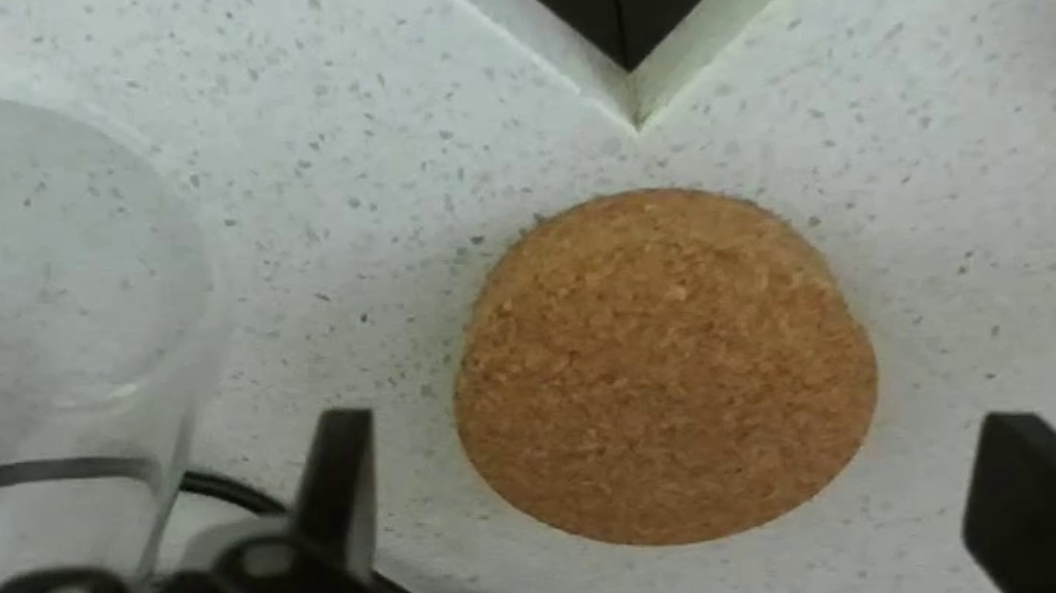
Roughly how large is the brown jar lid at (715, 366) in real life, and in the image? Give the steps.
Real size ≈ 10.8 cm
Opposite edges: (462, 366), (875, 366)
Size in the image = 875 − 462 = 413 px
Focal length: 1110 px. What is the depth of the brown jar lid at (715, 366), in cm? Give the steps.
Depth = focal length × real size ÷ size in the image = 1110 × 10.8 ÷ 413 = 29.0 cm
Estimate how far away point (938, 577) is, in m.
0.38
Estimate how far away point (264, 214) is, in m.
0.30
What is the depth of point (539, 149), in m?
0.29
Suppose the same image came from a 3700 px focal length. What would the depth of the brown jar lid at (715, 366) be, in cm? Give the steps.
Depth = focal length × real size ÷ size in the image = 3700 × 10.8 ÷ 413 = 96.8 cm
